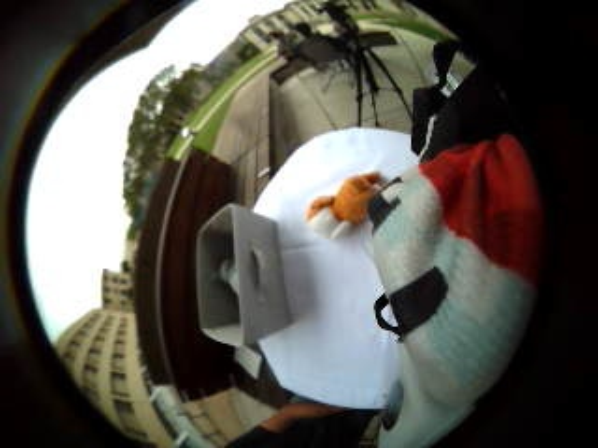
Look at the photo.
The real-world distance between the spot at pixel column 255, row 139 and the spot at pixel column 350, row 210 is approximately 1.384 m.
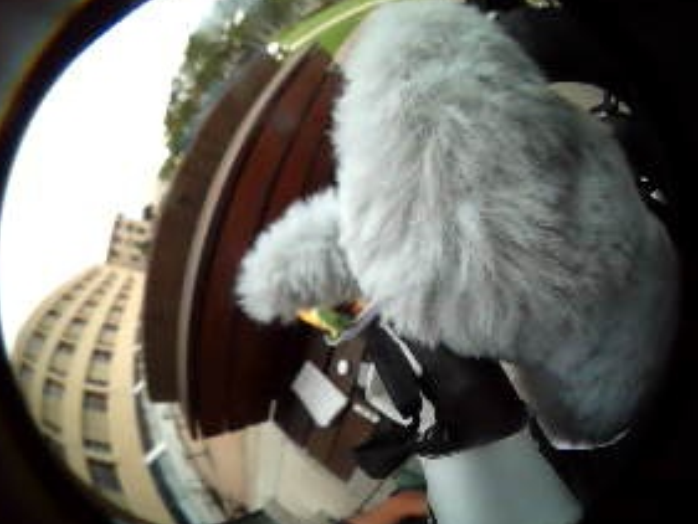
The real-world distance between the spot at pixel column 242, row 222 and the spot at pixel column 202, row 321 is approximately 0.443 m.
